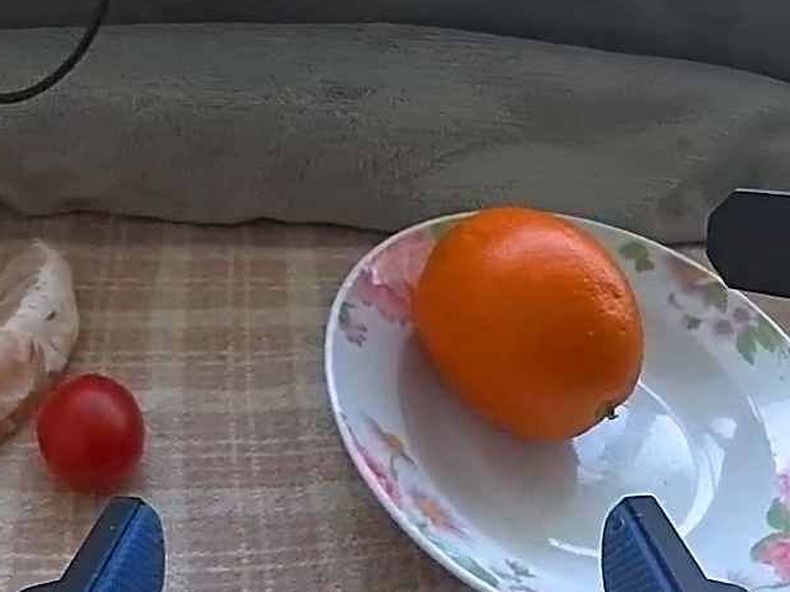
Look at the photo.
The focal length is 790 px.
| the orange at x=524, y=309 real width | 6.2 cm |
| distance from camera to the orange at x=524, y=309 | 22.2 cm |
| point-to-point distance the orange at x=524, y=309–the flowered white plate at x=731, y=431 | 10.5 cm |
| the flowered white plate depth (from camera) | 26.3 cm |
